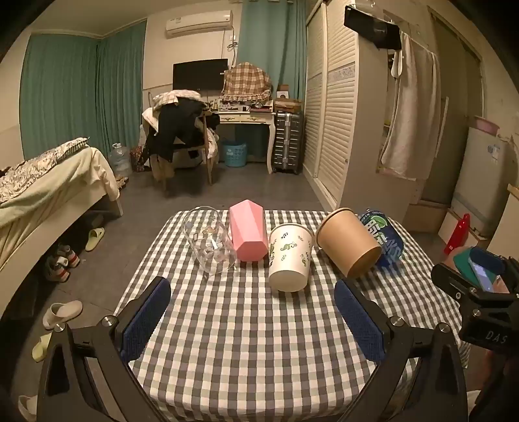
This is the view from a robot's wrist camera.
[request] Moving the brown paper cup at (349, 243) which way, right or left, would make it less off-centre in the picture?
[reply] Left
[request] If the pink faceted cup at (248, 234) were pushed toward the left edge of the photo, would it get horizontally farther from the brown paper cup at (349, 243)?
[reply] Yes
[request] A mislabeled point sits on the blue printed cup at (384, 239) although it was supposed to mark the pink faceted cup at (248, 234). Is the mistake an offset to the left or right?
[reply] Right
